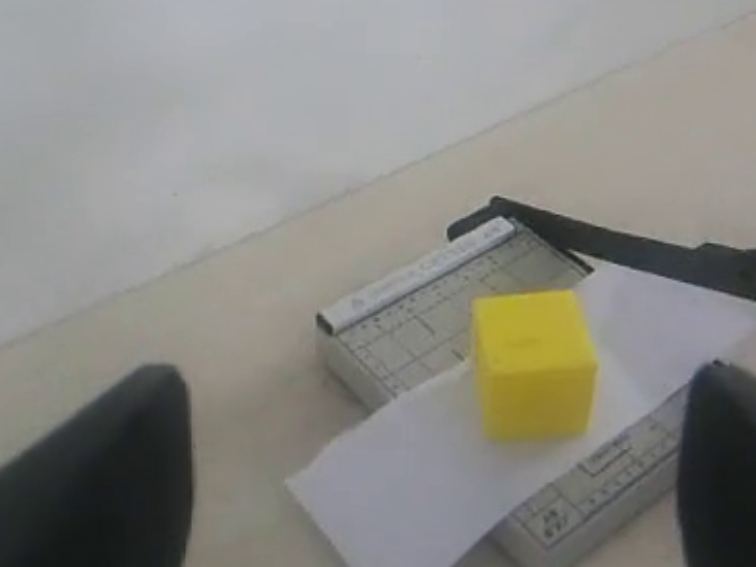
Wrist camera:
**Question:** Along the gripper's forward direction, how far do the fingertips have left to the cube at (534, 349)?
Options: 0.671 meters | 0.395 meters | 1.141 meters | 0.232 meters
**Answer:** 0.395 meters

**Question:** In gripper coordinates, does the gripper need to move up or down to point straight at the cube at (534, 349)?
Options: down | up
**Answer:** down

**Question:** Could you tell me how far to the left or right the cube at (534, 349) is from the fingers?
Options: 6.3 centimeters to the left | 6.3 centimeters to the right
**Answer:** 6.3 centimeters to the right

